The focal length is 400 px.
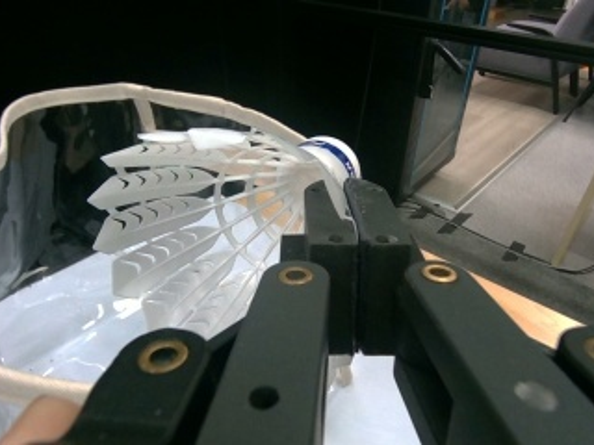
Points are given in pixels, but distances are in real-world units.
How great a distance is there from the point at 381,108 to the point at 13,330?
1.249m

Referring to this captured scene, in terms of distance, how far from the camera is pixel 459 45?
149.7 cm

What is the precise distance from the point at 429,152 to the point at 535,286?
0.694 meters

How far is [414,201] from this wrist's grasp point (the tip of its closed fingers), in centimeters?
182.8

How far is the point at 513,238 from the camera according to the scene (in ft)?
5.308

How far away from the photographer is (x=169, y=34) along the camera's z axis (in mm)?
1064

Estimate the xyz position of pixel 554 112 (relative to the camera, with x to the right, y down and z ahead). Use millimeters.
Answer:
(1844, -792, 2799)

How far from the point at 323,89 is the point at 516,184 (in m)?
1.204

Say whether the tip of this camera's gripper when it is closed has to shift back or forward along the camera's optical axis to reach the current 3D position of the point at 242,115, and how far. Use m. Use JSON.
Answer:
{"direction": "forward", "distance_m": 0.151}

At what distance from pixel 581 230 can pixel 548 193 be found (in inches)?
12.09

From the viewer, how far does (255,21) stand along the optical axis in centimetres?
126.8

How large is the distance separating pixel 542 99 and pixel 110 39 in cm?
315.3

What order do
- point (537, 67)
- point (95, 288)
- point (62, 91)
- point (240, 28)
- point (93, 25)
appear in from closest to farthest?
point (62, 91)
point (95, 288)
point (93, 25)
point (240, 28)
point (537, 67)

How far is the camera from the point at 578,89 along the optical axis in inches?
119.35

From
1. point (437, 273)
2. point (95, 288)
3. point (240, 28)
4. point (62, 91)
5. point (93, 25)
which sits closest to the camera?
point (437, 273)

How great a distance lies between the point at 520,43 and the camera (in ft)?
2.844

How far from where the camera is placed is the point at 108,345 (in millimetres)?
360

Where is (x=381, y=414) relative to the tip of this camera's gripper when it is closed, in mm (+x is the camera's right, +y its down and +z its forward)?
(52, 142, 195)

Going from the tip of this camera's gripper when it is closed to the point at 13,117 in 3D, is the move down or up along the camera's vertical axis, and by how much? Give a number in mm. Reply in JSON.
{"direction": "up", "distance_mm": 79}

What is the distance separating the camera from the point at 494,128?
254.7 cm

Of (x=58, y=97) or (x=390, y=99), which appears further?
(x=390, y=99)

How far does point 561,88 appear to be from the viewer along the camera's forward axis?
307.9 cm

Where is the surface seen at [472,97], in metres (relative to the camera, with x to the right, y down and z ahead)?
(1.341, -0.957, 3.018)

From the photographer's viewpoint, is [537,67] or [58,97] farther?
[537,67]

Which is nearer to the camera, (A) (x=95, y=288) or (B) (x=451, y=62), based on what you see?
(A) (x=95, y=288)

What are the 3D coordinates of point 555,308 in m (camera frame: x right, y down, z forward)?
(0.870, 0.290, 1.313)
